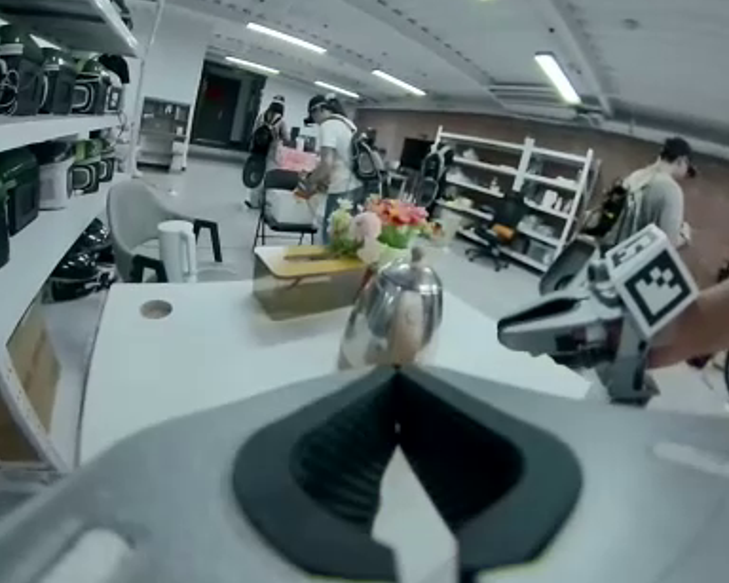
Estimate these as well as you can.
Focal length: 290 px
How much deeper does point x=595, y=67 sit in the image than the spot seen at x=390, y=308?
1.55 m.
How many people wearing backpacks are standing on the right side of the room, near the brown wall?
One
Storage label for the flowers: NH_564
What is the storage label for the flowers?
The storage label for the flowers is NH_564.
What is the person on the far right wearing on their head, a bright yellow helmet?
No, the person on the far right is wearing a dark cap.
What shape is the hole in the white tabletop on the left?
Round
